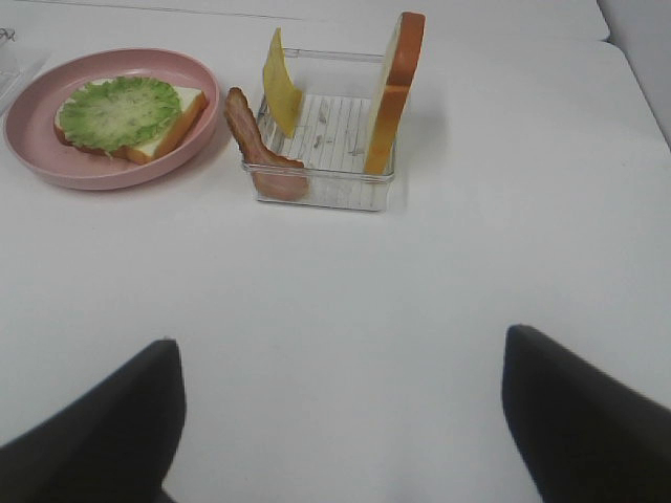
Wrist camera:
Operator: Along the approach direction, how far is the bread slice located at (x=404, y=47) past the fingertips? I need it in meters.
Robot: 0.324 m.
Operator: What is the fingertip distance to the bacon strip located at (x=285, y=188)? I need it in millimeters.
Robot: 352 mm.
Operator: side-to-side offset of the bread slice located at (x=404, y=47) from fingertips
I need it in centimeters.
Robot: 5.9 cm right.
